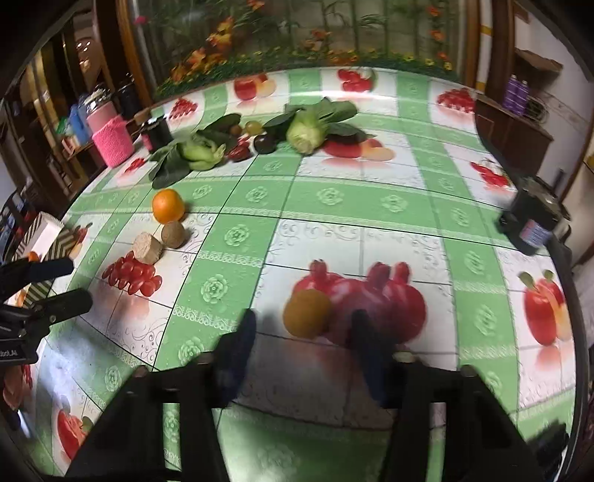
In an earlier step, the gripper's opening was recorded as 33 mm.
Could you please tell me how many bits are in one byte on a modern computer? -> Eight bits
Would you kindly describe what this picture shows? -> A robot gripper is held over a table with a patterned green and white covering, on which fruit, leafy green vegetables and a few other items are spread out.
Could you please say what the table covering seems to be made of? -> It seems to be made of shiny plastic or vinyl.
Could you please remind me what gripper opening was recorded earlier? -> 33 mm
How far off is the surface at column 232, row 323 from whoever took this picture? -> 0.14 m
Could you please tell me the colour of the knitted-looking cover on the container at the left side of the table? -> Bright pink
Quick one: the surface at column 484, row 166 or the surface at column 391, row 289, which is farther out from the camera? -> the surface at column 484, row 166
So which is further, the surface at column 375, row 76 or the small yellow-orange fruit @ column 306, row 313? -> the surface at column 375, row 76
